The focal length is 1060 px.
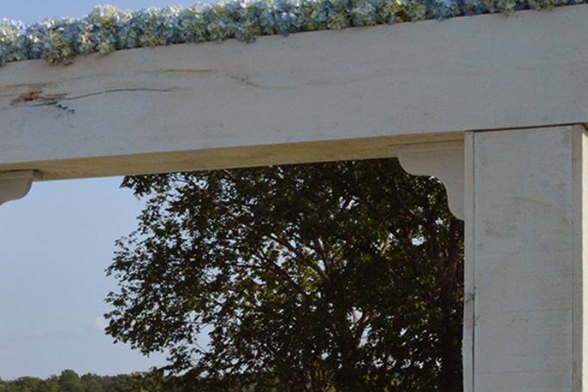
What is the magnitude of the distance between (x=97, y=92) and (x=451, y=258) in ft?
25.3

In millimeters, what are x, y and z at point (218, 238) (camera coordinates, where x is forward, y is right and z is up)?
(12571, -898, -505)

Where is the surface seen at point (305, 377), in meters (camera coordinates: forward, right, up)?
(12.21, 0.14, -2.11)

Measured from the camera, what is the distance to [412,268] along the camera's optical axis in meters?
12.0

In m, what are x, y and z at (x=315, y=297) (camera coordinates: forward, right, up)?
(11.96, 0.24, -1.15)

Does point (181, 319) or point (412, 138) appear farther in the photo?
point (181, 319)

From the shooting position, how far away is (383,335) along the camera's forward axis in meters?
11.6

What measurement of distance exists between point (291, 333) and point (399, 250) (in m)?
1.60

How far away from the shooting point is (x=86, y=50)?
463 cm

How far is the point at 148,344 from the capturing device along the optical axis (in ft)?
41.4

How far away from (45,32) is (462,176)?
1.95 meters

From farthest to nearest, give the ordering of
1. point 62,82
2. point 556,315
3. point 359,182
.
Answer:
point 359,182 > point 62,82 > point 556,315

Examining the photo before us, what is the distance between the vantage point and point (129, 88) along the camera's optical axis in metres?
4.56

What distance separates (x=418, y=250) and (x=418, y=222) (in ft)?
1.05

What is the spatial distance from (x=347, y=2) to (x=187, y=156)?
0.96 metres

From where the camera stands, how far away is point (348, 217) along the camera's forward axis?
462 inches

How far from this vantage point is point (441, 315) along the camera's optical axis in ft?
36.9

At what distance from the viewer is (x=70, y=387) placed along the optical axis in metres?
14.3

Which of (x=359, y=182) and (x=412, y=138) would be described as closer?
(x=412, y=138)

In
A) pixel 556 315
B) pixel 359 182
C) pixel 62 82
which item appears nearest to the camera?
pixel 556 315

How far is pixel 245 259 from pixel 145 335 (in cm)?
150

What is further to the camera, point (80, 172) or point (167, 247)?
point (167, 247)

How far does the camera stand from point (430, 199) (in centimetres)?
1194
